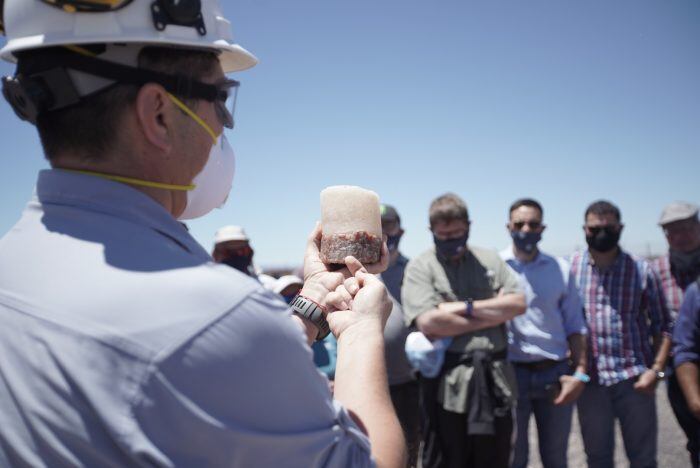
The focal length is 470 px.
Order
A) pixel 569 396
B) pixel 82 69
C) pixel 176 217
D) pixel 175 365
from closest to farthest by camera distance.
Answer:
pixel 175 365, pixel 82 69, pixel 176 217, pixel 569 396

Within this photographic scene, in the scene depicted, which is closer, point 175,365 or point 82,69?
point 175,365

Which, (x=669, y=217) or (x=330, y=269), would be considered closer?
(x=330, y=269)

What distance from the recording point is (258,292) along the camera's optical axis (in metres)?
1.03

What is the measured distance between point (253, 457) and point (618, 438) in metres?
6.90

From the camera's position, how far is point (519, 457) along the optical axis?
4.91m

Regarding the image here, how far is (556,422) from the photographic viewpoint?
4762 mm

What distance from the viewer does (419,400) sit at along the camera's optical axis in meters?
5.20

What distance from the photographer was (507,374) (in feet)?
14.2

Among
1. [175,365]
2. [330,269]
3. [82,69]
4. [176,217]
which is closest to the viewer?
[175,365]

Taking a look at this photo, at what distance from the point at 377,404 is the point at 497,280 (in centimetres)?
365

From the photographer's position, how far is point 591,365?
498 centimetres

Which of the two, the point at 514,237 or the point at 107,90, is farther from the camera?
the point at 514,237

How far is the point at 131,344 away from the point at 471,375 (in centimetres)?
381

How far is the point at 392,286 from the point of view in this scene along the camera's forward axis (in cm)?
541

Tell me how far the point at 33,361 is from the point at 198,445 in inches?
15.0

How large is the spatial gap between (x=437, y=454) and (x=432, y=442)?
0.38ft

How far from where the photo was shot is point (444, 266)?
4.71 metres

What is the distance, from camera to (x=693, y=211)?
537 centimetres

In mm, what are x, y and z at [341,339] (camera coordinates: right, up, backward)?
(-28, -347, -1535)

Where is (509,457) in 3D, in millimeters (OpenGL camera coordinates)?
(1502, -2104, -4391)

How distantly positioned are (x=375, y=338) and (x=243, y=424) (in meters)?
0.57

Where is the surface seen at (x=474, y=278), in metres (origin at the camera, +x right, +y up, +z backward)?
(1.23, -0.44, -4.62)
